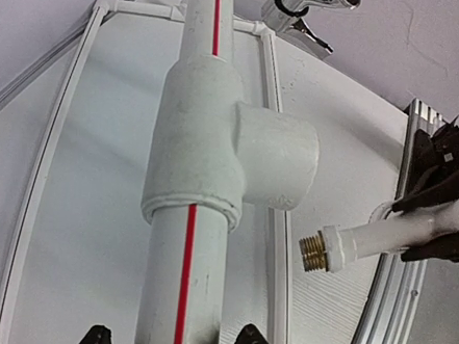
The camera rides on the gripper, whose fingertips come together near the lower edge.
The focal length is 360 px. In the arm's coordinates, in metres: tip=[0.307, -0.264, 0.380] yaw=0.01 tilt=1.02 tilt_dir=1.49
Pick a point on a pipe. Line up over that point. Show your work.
Pipe: pixel (184, 332)
Going straight down, the gripper lands at: (178, 338)
Offset right in the picture ≈ 0.000 m
Offset up in the picture ≈ 0.001 m
Picture right, in the arm's axes = (cos(yaw), sin(yaw)) = (cos(0.01), sin(0.01)) = (1.000, 0.010)
Picture up, in the arm's axes = (-sin(yaw), cos(yaw)) = (-0.010, 1.000)
Move = offset right × picture right + offset up × picture up = 0.000 × (1.000, 0.010) + 0.001 × (-0.010, 1.000) = (0.000, 0.001) m
Goal = tip + move = (0.307, -0.264) + (0.000, 0.001) = (0.307, -0.263) m
Distance to move = √(0.000² + 0.001²) = 0.001 m
Lined up to begin with (within 0.02 m)? 0.001 < 0.02, so yes
